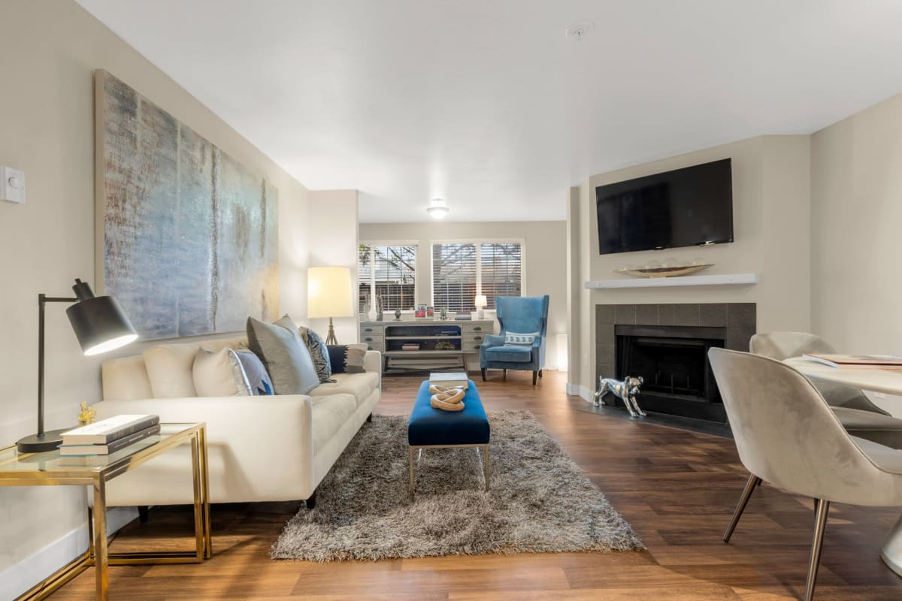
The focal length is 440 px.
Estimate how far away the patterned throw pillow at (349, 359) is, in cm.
386.1
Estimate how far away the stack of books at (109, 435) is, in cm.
142.6
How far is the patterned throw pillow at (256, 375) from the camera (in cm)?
236.1
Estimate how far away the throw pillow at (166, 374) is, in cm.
205.9
